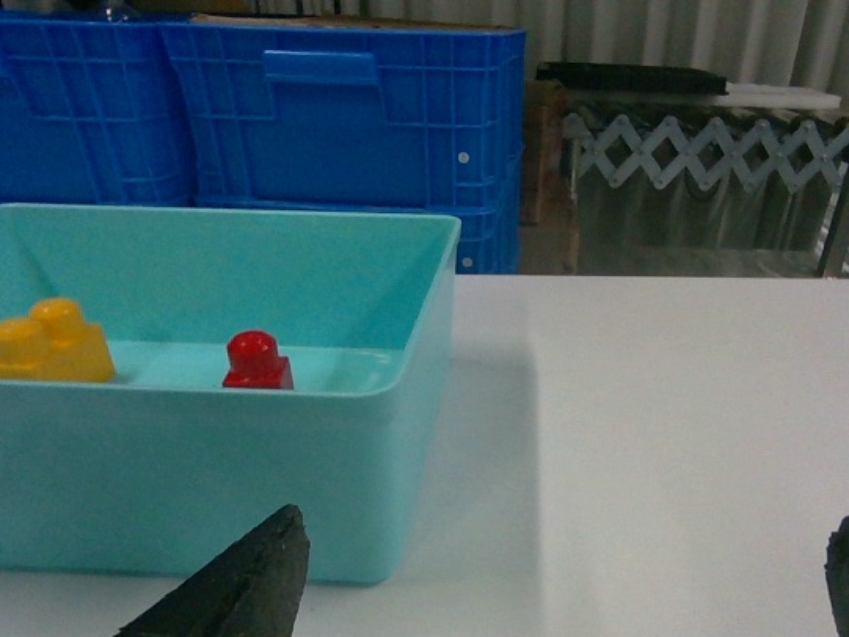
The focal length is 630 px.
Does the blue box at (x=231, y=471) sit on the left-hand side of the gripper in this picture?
yes
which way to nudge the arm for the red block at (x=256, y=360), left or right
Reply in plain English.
Going by the photo, left.
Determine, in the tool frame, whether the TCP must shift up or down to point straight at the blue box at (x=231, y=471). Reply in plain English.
You'd move down.
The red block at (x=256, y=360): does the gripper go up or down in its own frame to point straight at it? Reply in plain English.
Shift down.
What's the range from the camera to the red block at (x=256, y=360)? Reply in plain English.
Approximately 13.4 in.
